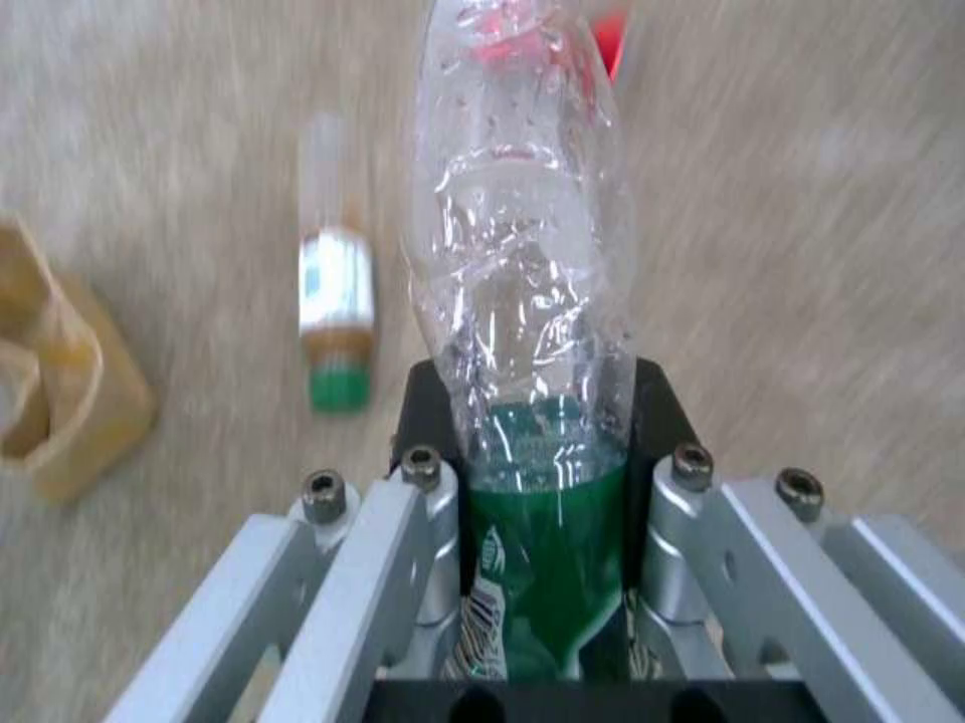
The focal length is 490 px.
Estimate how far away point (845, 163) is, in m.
0.358
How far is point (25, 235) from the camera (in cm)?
34.8
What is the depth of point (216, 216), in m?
0.430
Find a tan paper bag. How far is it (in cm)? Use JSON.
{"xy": [48, 410], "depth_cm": 35.1}
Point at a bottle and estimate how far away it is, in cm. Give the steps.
Position in the image: (337, 299)
Opposite edges: (299, 263), (371, 263)
Size in pixels = 371 - 299 = 72 px
Real size ≈ 5.1 cm
Depth = focal length * real size / size in pixels = 490 * 5.1 / 72 = 34.7 cm
